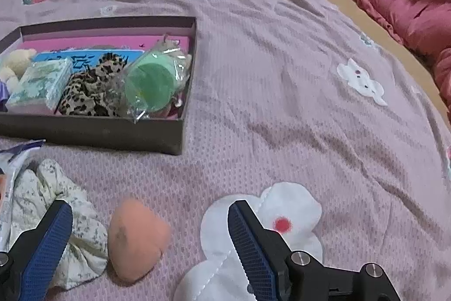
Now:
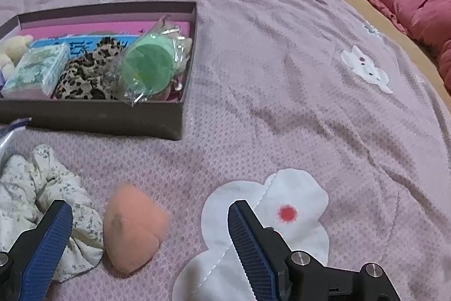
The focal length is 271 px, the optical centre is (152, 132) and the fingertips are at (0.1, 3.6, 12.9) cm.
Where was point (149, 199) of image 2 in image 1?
[150, 212]
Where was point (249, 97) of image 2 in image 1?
[247, 112]
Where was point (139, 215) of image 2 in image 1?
[142, 227]
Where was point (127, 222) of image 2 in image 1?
[130, 235]
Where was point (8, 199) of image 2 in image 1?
[20, 212]
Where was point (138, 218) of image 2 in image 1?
[140, 230]
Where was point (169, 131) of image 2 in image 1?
[169, 146]
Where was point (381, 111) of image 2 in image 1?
[375, 124]
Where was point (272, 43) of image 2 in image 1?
[269, 58]
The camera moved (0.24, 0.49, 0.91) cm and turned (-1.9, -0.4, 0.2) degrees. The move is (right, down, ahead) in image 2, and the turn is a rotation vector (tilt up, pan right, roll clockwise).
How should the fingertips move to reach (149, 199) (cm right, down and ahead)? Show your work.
Same point in image 1: (150, 212)
Lens distortion: small
Corrected for the turn = (150, 212) rotated by (1.9, 0.4, -0.2) degrees = (152, 202)
Disparity in x = 152 - 149 = 3 px, too small to triangulate
Depth ≈ 15.3 cm
Right of the camera = (x - centre x) × depth / focal length = (149 - 152) × 15.3 / 271 = -0.2 cm
Down from the camera = (y - centre y) × depth / focal length = (199 - 132) × 15.3 / 271 = 3.8 cm
From the fingertips = (right, down, depth) - fingertips = (-0.2, 3.8, 15.3) - (0.1, 3.6, 12.9) = (-0.3, 0.2, 2.4) cm
Between the fingers? no
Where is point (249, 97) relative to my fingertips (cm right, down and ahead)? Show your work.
Same point in image 1: (247, 112)
Lens distortion: small
Corrected for the turn = (247, 112) rotated by (1.9, 0.4, -0.2) degrees = (249, 103)
Disparity in y = 103 - 97 = 6 px, too small to triangulate
Depth ≈ 23.9 cm
Right of the camera ≈ 9.0 cm
Down from the camera ≈ -3.3 cm
From the fingertips = (right, down, depth) - fingertips = (9.0, -3.3, 23.9) - (0.1, 3.6, 12.9) = (8.9, -6.9, 11.0) cm
Between the fingers? no
